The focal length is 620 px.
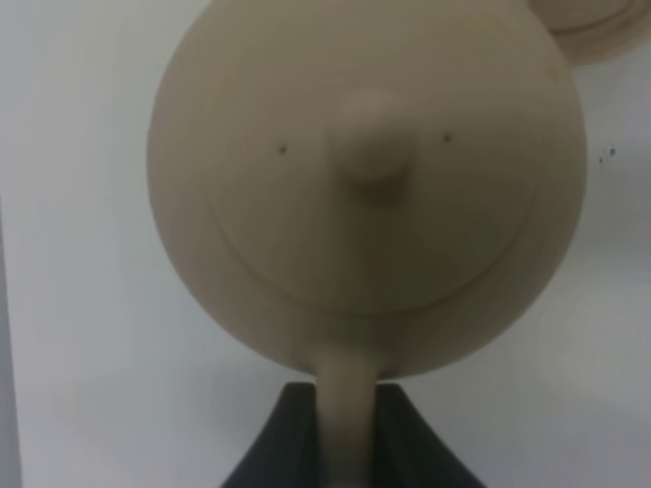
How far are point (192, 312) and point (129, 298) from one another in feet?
0.099

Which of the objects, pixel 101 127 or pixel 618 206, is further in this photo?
pixel 101 127

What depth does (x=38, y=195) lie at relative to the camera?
25.4 cm

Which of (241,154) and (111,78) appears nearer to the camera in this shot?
(241,154)

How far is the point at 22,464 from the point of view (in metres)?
0.257

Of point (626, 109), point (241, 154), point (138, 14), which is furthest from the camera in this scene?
point (138, 14)

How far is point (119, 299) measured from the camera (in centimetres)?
24.0

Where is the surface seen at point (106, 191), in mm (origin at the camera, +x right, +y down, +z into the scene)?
(-84, -20, 239)

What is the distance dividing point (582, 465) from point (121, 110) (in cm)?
19.4

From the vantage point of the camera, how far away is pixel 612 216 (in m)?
0.168

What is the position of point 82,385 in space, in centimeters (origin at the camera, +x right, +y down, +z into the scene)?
(-9.7, 5.8, 25.1)

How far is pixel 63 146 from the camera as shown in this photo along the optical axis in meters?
0.247

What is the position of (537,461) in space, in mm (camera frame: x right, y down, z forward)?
(62, 63, 180)

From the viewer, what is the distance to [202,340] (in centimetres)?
22.4

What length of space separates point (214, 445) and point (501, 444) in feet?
0.334

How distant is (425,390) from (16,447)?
0.566ft

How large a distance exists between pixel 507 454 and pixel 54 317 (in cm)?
18.1

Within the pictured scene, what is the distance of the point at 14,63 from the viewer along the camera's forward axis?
0.831ft

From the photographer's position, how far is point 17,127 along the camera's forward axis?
25.7 centimetres

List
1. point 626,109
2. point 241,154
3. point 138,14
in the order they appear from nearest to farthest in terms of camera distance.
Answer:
point 241,154 < point 626,109 < point 138,14

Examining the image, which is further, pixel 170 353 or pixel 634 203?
pixel 170 353

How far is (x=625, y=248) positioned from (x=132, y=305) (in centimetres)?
17.1

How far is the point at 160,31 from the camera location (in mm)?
219
